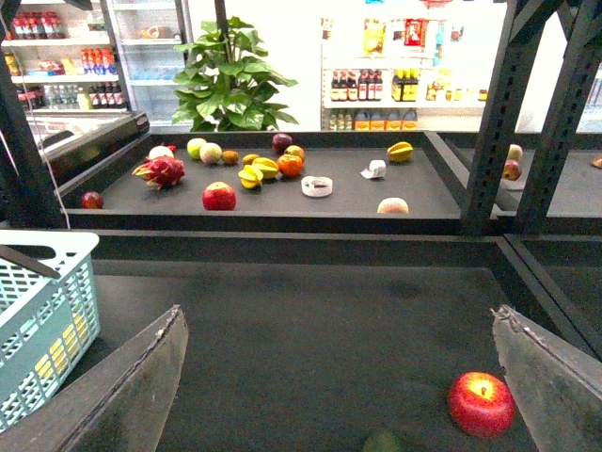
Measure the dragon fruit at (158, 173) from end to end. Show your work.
Real size ≈ 13.8 cm
Edges: (138, 176), (183, 170)
Apparent size = √((183 − 138)² + (176 − 170)²) = 45 px
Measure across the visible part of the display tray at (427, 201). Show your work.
Real size ≈ 113.9 cm
Edges: (74, 179), (460, 183)
Apparent size = √((460 − 74)² + (183 − 179)²) = 386 px
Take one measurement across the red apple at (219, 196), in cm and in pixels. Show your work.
Real size ≈ 8.8 cm
Edges: (202, 196), (235, 196)
Apparent size = 235 − 202 = 33 px
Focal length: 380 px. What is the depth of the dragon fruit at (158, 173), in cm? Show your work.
Distance from the camera = focal length × real size ÷ apparent size = 380 × 13.8 ÷ 45 = 116.5 cm
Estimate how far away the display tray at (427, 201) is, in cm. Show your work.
Distance from the camera = focal length × real size ÷ apparent size = 380 × 113.9 ÷ 386 = 112.1 cm
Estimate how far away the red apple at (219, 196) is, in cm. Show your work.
Distance from the camera = focal length × real size ÷ apparent size = 380 × 8.8 ÷ 33 = 101.3 cm
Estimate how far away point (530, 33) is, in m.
0.60
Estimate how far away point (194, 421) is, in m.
0.52
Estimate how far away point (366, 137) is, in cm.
149.1
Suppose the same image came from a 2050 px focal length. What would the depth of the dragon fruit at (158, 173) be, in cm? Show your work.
Distance from the camera = focal length × real size ÷ apparent size = 2050 × 13.8 ÷ 45 = 628.7 cm
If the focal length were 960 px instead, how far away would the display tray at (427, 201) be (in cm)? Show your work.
Distance from the camera = focal length × real size ÷ apparent size = 960 × 113.9 ÷ 386 = 283.3 cm
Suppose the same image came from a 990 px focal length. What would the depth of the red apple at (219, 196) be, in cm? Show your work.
Distance from the camera = focal length × real size ÷ apparent size = 990 × 8.8 ÷ 33 = 264.0 cm
